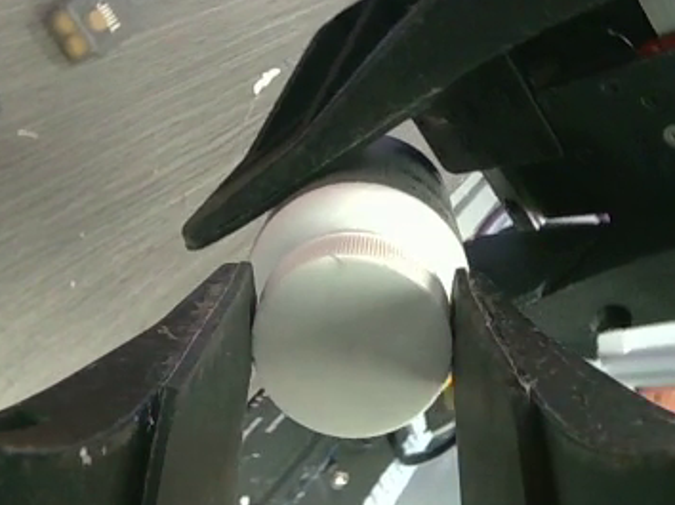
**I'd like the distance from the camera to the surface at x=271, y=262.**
6.1 inches

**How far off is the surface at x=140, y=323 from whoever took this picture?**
14.5 inches

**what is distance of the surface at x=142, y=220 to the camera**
14.8 inches

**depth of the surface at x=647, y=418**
3.1 inches

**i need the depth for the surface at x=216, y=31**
17.2 inches

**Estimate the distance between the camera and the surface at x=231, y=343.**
4.0 inches

